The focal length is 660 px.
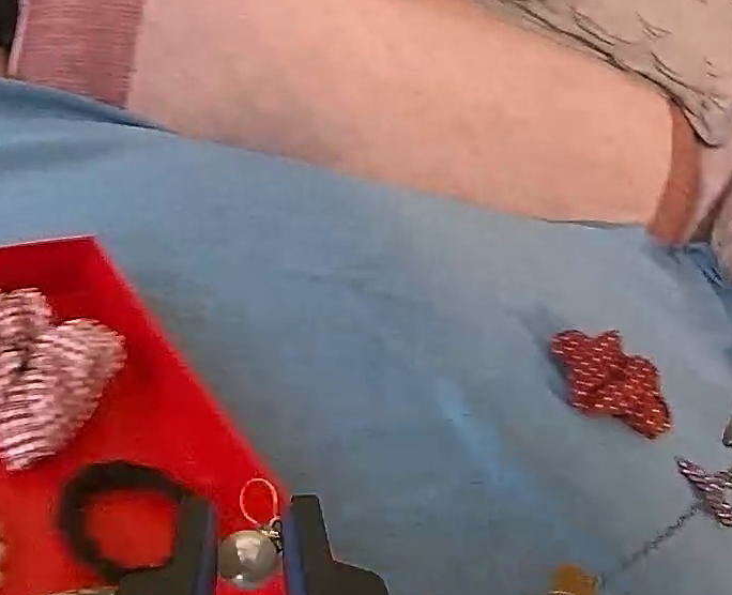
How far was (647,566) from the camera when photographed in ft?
1.088

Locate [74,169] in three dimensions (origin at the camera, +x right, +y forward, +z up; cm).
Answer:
(-19.2, 40.5, 8.9)

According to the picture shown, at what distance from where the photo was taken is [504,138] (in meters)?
0.654

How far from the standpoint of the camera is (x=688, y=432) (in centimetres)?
46.4

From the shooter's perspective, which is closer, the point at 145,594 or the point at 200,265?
the point at 145,594

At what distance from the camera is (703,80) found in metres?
0.739

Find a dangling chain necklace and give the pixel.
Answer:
(711, 491)

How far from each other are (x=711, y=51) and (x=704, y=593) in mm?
673

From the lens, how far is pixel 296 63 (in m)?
0.547

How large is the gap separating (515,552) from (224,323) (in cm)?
19.1

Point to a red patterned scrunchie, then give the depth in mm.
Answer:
(609, 380), 422 mm

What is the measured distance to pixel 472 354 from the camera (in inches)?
16.45

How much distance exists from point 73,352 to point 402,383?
7.43 inches

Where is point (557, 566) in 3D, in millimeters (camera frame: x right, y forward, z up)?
(101, 305, -132)

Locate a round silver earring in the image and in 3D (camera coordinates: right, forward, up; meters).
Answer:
(249, 557), at (-0.021, 0.118, -0.050)

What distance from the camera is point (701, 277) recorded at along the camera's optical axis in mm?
757

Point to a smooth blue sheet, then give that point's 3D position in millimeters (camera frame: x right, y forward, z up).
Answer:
(363,294), at (-2, 421, 2)

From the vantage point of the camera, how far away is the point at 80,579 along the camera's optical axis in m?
0.195

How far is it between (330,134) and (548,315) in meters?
0.249

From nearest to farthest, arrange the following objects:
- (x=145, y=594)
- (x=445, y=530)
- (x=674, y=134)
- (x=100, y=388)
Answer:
(x=145, y=594), (x=100, y=388), (x=445, y=530), (x=674, y=134)

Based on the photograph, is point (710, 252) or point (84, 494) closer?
point (84, 494)
